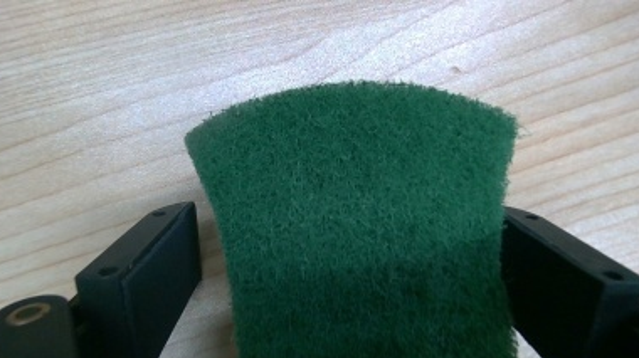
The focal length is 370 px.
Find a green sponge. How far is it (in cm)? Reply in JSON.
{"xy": [352, 168], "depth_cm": 7.9}
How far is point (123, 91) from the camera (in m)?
0.106
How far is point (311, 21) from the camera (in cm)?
11.0
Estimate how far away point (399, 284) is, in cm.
7.6
